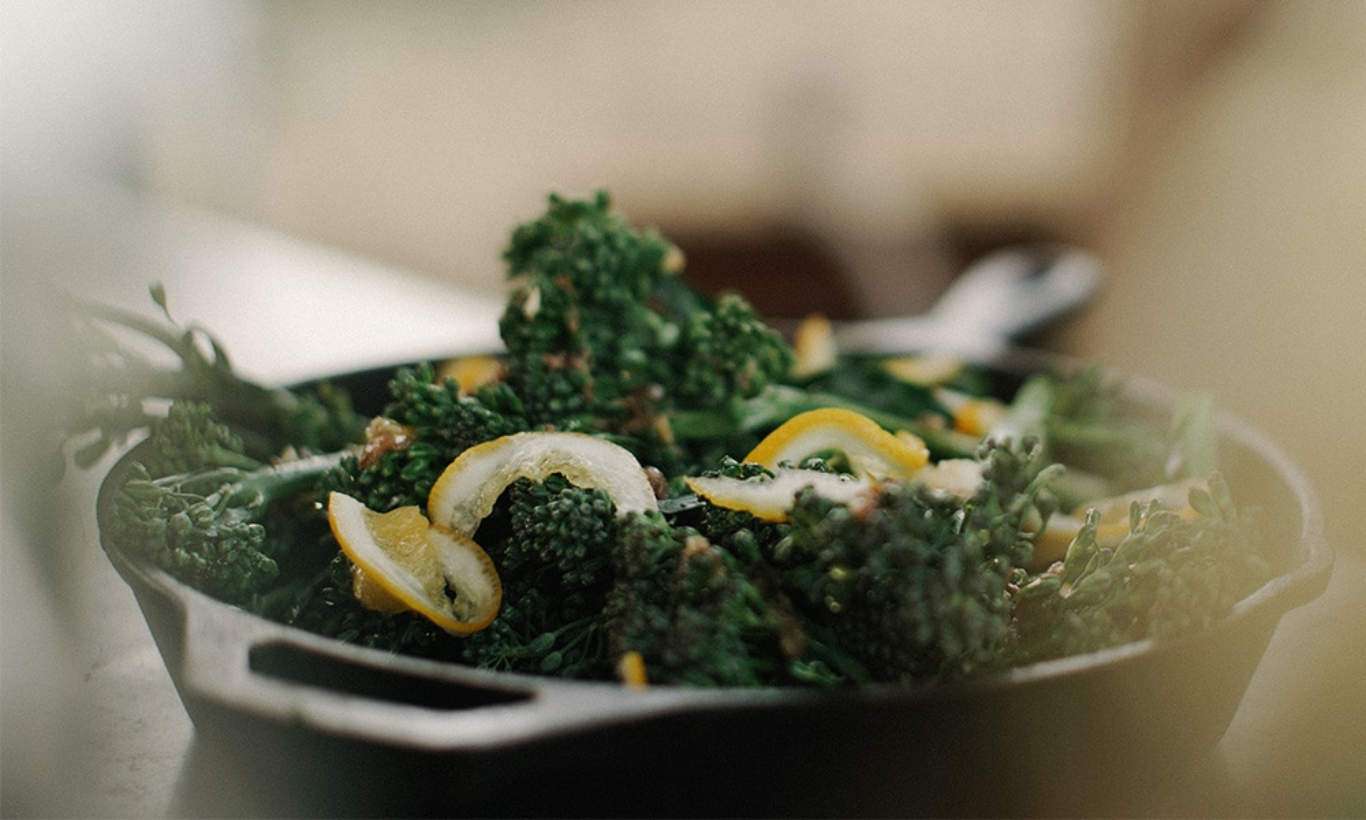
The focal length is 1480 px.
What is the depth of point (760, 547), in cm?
28.0
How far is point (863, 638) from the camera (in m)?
0.26
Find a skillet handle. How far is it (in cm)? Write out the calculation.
Pixel: (374, 685)
Edges: (165, 656), (690, 701)
Span in the image = sqrt((690 - 165)^2 + (701 - 656)^2) = 527 px
Real span ≈ 8.6 cm
Distance = focal length * real span / span in the image = 1480 * 8.6 / 527 = 24.2 cm
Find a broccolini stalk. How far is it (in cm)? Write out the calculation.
Pixel: (193, 381)
Edges: (92, 365), (359, 428)
Span in the image = sqrt((359 - 92)^2 + (428 - 365)^2) = 274 px
Real span ≈ 6.7 cm
Distance = focal length * real span / span in the image = 1480 * 6.7 / 274 = 36.2 cm
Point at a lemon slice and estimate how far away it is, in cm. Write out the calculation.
Pixel: (534, 463)
Edges: (433, 485), (638, 463)
Span in the image = sqrt((638 - 433)^2 + (485 - 463)^2) = 206 px
Real span ≈ 4.1 cm
Distance = focal length * real span / span in the image = 1480 * 4.1 / 206 = 29.5 cm
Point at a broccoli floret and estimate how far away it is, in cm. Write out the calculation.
Pixel: (623, 330)
Edges: (506, 258), (743, 398)
Span in the image = sqrt((743 - 506)^2 + (398 - 258)^2) = 275 px
Real span ≈ 6.6 cm
Distance = focal length * real span / span in the image = 1480 * 6.6 / 275 = 35.5 cm
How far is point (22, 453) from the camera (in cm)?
33.1
